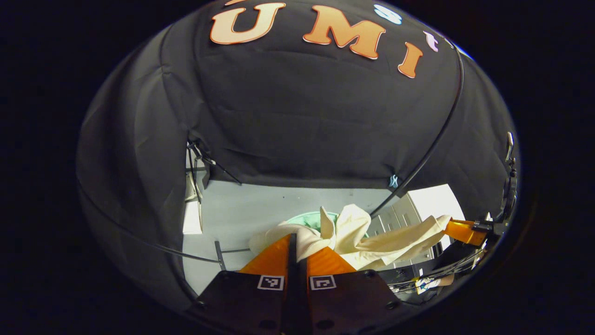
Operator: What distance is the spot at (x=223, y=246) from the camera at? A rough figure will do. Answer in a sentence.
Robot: From where the picture was taken, the spot at (x=223, y=246) is about 71 centimetres away.
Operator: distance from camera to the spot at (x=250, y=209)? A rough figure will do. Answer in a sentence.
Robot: From the lens, the spot at (x=250, y=209) is about 95 centimetres away.
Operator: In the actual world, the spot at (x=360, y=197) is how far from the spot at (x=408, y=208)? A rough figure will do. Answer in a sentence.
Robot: Going straight from the spot at (x=360, y=197) to the spot at (x=408, y=208) covers 65 centimetres.
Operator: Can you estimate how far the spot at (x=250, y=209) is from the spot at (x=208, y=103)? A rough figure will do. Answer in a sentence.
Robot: The direct distance between the spot at (x=208, y=103) and the spot at (x=250, y=209) works out to 79 centimetres.
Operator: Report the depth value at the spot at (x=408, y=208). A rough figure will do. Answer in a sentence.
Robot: The spot at (x=408, y=208) sits 56 centimetres from the camera.
